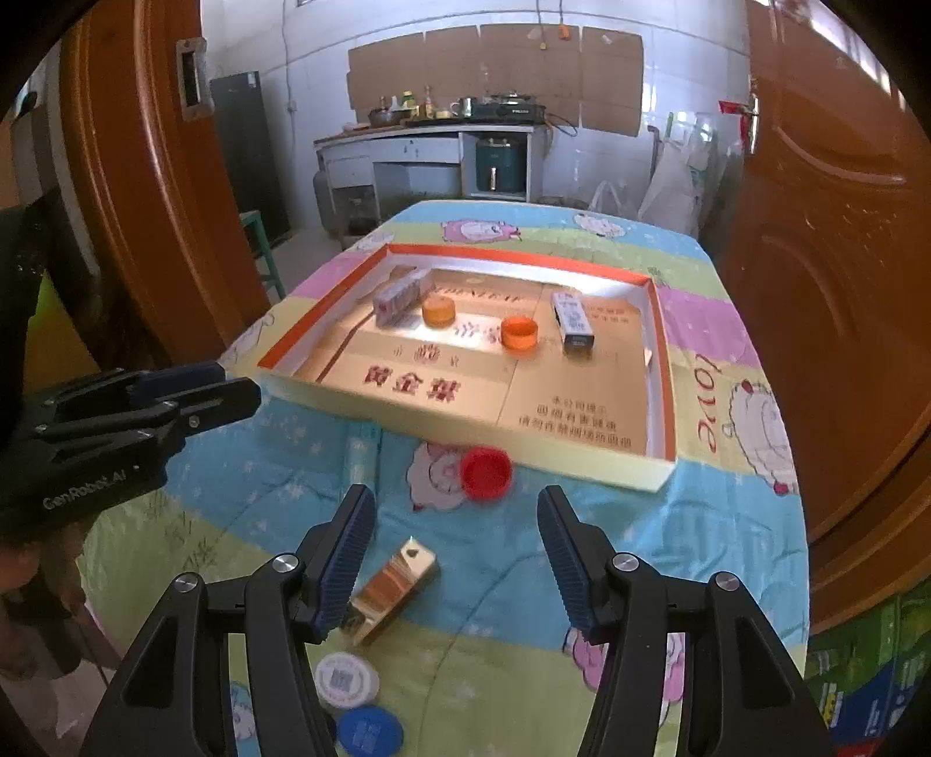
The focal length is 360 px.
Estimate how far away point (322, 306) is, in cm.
31.1
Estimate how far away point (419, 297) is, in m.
0.35
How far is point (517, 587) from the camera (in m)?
0.16
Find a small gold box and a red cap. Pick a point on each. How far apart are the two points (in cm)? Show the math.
Small gold box: at (408, 569), depth ≈ 15.8 cm
Red cap: at (486, 471), depth ≈ 20.5 cm
Offset across the image ≈ 5.6 cm
Depth offset = 20.5 - 15.8 = 4.7 cm
Straight-line distance = √(offset across the image² + depth offset²) = √(5.6² + 4.7²) = 7.3 cm
